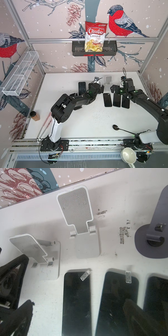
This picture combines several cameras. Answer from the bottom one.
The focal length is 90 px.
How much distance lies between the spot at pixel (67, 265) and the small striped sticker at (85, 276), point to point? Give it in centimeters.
about 6.5 cm
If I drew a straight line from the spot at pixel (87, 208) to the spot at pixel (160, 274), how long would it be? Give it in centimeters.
about 20.3 cm
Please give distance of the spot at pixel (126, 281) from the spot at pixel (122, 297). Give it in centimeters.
about 3.2 cm
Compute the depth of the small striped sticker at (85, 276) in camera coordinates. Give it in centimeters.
about 24.0 cm
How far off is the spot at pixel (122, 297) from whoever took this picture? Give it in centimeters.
about 20.8 cm
